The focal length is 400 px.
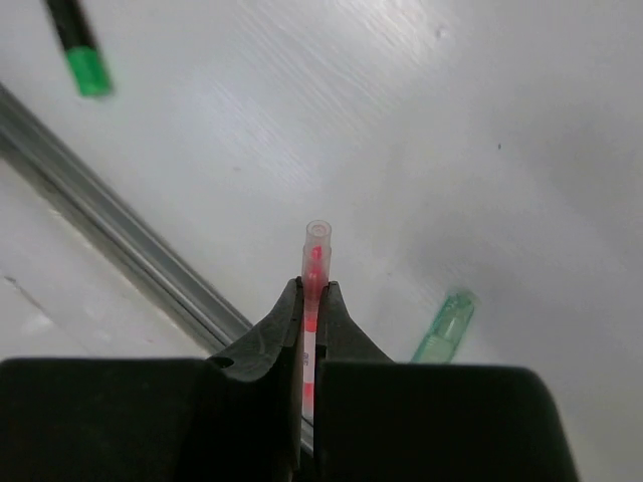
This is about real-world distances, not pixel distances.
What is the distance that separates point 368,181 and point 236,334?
0.665ft

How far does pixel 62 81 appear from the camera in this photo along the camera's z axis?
1.110ft

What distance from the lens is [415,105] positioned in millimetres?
255

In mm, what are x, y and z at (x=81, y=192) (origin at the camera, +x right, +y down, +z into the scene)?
(-241, -45, 379)

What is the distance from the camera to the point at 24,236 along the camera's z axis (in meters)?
0.420

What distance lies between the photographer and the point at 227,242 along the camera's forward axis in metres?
0.343

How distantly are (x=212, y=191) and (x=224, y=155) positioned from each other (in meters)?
0.034

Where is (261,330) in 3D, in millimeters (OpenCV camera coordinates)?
(-16, 22, 94)

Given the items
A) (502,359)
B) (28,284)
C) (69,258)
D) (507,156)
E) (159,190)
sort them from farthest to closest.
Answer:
1. (28,284)
2. (69,258)
3. (159,190)
4. (502,359)
5. (507,156)

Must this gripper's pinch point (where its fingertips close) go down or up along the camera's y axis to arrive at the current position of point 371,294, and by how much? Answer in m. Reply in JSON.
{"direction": "down", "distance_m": 0.026}

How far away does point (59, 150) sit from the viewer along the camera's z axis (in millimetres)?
369

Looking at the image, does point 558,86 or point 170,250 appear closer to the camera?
point 558,86

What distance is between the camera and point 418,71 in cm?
24.8

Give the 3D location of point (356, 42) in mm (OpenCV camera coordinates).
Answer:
(17, -126, 253)

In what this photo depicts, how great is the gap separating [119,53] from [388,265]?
0.889ft

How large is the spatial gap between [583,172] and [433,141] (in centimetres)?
9.2

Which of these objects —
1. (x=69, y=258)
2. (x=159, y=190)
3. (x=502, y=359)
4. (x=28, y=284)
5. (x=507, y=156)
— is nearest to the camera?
(x=507, y=156)

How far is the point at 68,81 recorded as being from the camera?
33.6 cm

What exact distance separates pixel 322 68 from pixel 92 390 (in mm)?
266

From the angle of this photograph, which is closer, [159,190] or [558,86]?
[558,86]

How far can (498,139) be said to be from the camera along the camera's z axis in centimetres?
24.7

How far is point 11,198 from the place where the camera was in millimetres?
403

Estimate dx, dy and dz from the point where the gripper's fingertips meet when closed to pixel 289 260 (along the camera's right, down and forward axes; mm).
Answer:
(-28, 0, 180)

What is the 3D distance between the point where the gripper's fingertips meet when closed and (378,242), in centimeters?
15.6

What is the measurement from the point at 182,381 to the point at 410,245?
0.268m

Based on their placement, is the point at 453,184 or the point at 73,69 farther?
the point at 73,69

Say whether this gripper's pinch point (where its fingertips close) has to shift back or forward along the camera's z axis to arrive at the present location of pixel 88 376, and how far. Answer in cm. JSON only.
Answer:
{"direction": "back", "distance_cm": 11.7}
